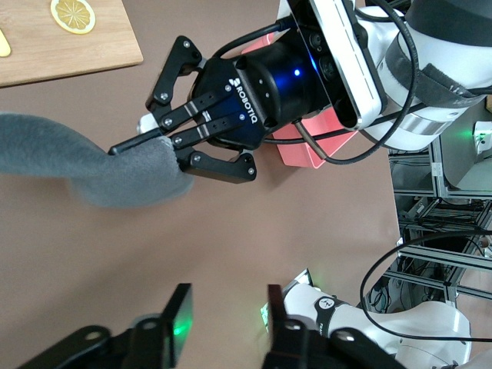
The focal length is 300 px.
What distance is the grey cloth at <93, 164> from the robot's fingertips? Measure in centimeters. Round it. Number only. -> 12
